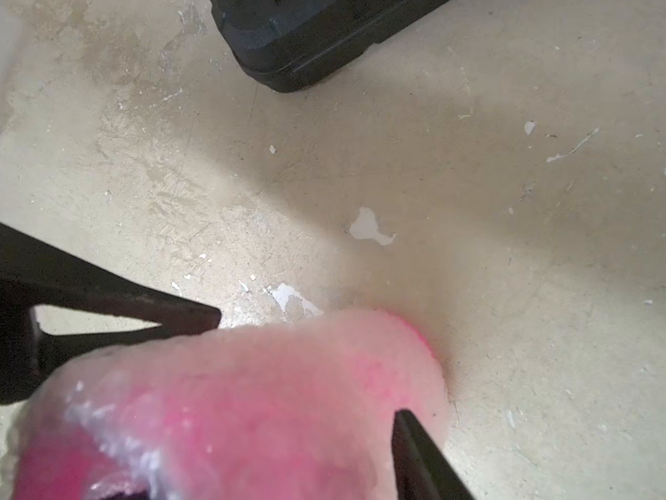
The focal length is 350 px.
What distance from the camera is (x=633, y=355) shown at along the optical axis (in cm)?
19.3

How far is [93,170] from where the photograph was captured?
30.0cm

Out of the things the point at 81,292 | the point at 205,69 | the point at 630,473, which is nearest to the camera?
the point at 81,292

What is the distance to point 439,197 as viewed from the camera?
222 mm

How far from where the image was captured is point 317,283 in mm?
240

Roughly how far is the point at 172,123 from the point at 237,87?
6.4cm

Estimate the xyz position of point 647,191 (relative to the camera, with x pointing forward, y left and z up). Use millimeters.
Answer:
(195, -169, 30)

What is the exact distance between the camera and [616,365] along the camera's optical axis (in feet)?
0.639

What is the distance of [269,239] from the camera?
0.251m

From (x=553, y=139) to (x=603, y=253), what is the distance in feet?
0.213

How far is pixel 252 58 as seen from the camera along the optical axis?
200mm

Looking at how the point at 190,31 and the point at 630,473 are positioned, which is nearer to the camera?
the point at 630,473

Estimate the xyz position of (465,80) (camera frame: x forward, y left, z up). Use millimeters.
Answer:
(222, -84, 101)

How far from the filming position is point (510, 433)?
20.6 centimetres

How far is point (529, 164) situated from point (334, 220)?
0.401ft

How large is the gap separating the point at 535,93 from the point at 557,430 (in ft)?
0.587

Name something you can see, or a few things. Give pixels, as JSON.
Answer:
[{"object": "goblet", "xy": [54, 476]}]

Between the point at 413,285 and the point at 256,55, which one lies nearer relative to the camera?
the point at 256,55
